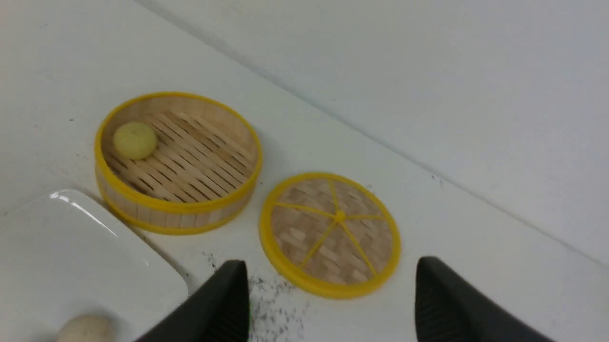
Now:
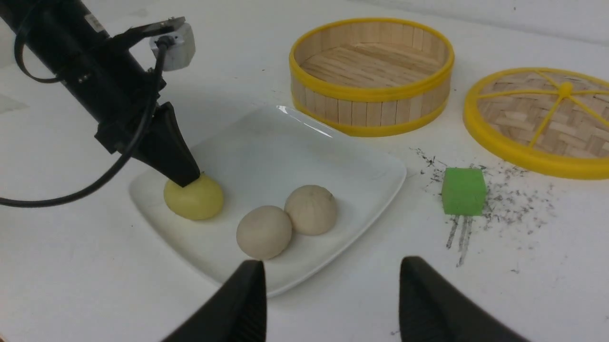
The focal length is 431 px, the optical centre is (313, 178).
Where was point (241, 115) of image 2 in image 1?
[34, 188]
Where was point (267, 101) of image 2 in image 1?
[68, 170]
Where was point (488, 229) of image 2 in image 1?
out of view
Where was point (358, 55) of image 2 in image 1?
[176, 130]
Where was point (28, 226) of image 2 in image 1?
out of view
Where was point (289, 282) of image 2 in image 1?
out of view
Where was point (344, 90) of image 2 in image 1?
[145, 197]
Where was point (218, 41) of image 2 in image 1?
[25, 64]
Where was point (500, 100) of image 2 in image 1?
[290, 212]
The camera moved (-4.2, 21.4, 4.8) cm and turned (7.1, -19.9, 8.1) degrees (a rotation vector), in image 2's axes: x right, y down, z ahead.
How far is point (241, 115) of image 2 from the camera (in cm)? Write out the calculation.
Match in image 1: (34, 188)
Lens distortion: small
Without the rotation = (34, 188) rotated by (-7.1, 19.9, -8.1) degrees = (218, 262)
Shift in y = 262 - 115 = 147 px
Pixels from centre = 262 - 178 = 84 px
Depth = (focal length × move down - pixels from centre × move ahead) / shift = (431 × 21.4 - 84 × 4.8) / 147 = (9223.4 - 403.2) / 147 = 8820.2 / 147 = 60.0 cm
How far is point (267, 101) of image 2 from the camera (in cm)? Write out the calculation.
Match in image 1: (68, 170)
Lens distortion: small
Without the rotation = (68, 170) rotated by (-7.1, 19.9, -8.1) degrees = (242, 243)
Shift in y = 243 - 101 = 142 px
Pixels from centre = 243 - 178 = 65 px
Depth = (focal length × move down - pixels from centre × move ahead) / shift = (431 × 21.4 - 65 × 4.8) / 142 = (9223.4 - 312) / 142 = 8911.4 / 142 = 62.8 cm
